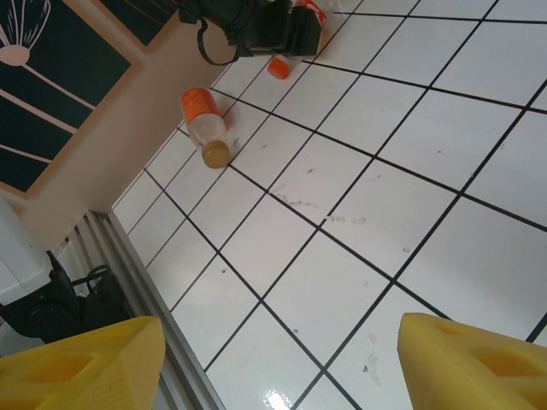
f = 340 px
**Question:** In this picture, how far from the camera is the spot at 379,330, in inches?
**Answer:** Around 11.3 inches

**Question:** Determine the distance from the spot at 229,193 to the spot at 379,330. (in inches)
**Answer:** Around 10.8 inches

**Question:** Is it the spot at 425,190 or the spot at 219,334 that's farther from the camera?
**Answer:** The spot at 219,334

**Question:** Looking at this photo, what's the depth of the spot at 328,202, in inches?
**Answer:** Around 14.8 inches

